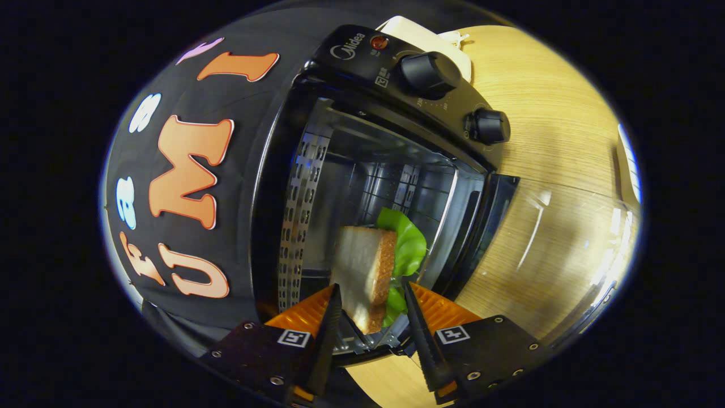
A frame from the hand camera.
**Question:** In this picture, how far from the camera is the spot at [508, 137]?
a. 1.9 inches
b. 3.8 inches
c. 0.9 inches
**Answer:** b. 3.8 inches

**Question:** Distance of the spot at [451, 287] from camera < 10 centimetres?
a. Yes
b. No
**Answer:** b. No

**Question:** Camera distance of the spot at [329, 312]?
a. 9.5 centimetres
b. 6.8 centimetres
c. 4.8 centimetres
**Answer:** a. 9.5 centimetres

